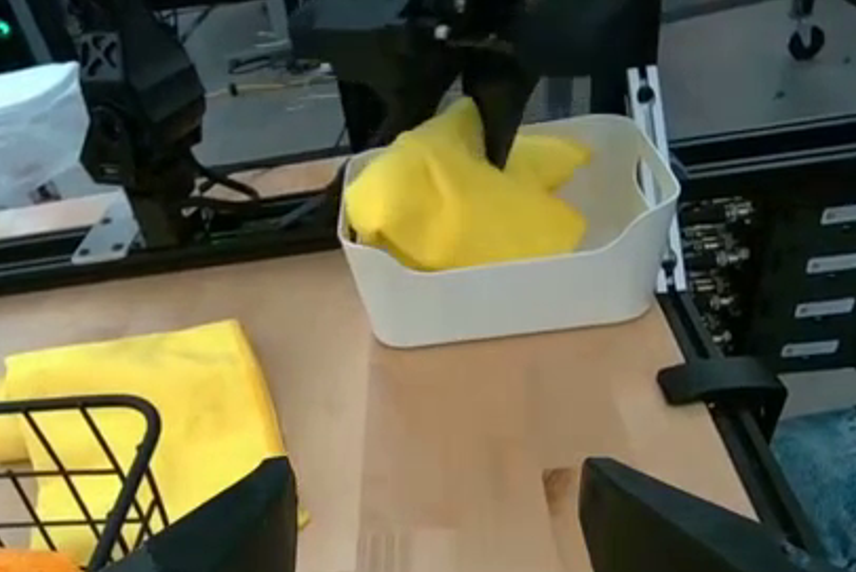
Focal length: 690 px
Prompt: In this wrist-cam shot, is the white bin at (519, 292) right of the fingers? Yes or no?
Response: Yes

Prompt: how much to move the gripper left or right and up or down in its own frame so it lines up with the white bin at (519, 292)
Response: Right: 7.4 centimeters and down: 3.3 centimeters

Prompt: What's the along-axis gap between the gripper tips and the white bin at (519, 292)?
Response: 30.6 centimeters

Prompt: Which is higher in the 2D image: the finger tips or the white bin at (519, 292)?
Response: The white bin at (519, 292)

